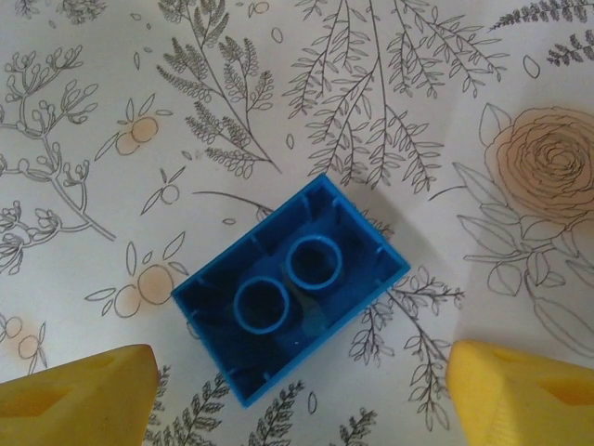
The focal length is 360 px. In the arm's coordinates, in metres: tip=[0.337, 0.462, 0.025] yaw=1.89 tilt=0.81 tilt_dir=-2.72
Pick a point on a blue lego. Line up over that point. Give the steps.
Blue lego: at (290, 297)
Where the gripper would land: (304, 361)
Gap right in the image ≈ -0.002 m
Gap up in the image ≈ 0.014 m
Image right, in the arm's axes = (cos(yaw), sin(yaw)) = (cos(1.89), sin(1.89)) = (-0.314, 0.949)
Image up, in the arm's axes = (-sin(yaw), cos(yaw)) = (-0.949, -0.314)
Move = gap right × image right + gap up × image up = -0.002 × (-0.314, 0.949) + 0.014 × (-0.949, -0.314) = (-0.013, -0.006) m
Goal = tip + move = (0.337, 0.462) + (-0.013, -0.006) = (0.324, 0.456) m
Length of the move = √((-0.013)² + (-0.006)²) = 0.014 m
Already lined up (within 0.02 m)? 0.014 < 0.02, so yes
